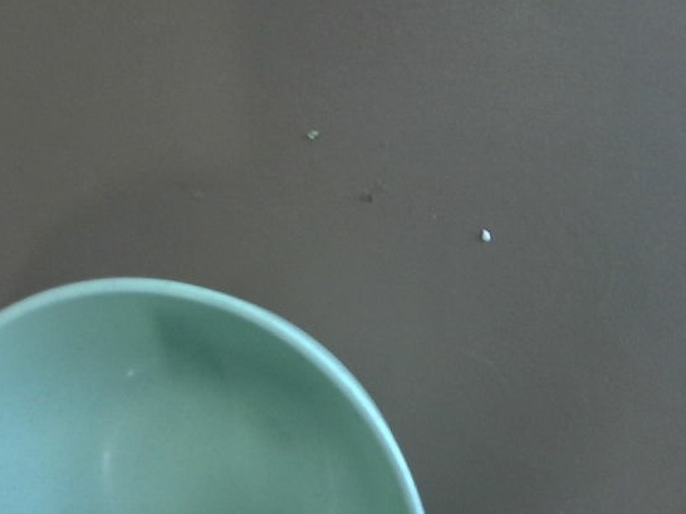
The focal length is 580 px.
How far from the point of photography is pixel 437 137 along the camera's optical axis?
17.6 centimetres

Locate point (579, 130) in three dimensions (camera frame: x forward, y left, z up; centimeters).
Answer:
(17.0, -7.0, 3.8)

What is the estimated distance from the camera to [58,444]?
0.579 feet

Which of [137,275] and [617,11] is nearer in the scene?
[617,11]

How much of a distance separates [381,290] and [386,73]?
0.067m

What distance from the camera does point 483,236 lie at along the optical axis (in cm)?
17.5

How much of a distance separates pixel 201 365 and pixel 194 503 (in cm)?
4.5

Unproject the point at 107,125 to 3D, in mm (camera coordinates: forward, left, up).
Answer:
(190, 76, 43)

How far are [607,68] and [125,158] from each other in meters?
0.151

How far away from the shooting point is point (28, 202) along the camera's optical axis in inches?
7.65

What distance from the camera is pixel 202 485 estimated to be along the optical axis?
185mm

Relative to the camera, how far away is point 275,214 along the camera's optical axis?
7.22 inches

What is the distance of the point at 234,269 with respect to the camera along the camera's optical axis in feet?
0.610

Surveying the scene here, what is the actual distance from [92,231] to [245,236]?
2.02 inches

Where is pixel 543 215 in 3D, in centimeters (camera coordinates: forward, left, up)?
(17.3, -6.0, 1.2)

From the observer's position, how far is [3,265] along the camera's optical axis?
19.6 cm

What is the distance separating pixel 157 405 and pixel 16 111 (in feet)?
0.352

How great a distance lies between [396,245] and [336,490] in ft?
0.257

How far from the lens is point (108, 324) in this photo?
0.172 meters
